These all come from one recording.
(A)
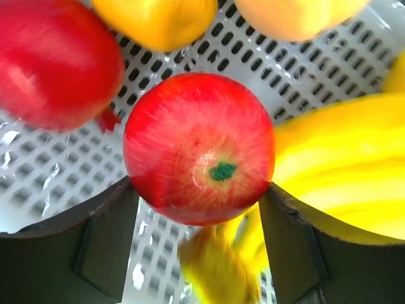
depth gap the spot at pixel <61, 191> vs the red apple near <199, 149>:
1.6 inches.
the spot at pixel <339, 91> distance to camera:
7.6 inches.
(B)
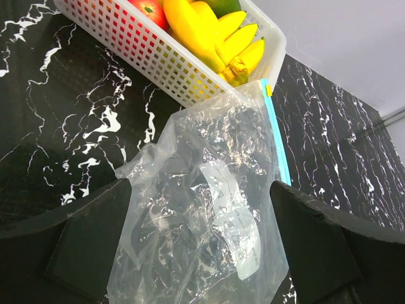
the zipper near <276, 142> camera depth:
12.2 inches.
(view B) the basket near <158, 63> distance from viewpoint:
12.6 inches.
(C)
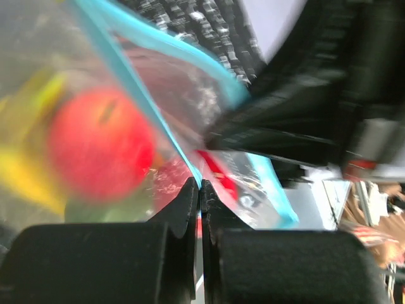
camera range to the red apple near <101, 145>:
12.3 inches.
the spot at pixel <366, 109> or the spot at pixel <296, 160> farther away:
The spot at pixel <296, 160>.
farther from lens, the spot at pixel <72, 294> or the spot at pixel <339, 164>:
The spot at pixel <339, 164>.
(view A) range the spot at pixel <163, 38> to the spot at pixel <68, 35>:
1.9 inches.
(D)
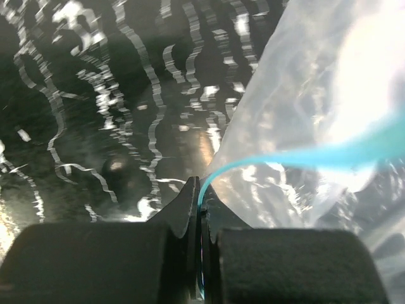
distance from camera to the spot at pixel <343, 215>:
15.5 inches.
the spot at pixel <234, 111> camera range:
11.8 inches.
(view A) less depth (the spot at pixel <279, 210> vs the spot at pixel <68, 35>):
The spot at pixel <279, 210>.
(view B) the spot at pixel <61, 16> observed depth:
13.6 inches.
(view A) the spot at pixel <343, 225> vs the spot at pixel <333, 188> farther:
The spot at pixel <333, 188>.
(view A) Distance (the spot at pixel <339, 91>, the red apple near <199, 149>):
5.6 inches.
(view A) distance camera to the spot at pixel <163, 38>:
5.7 inches.
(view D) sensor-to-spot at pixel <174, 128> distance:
10.3 inches.
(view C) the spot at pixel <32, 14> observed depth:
11.1 inches.
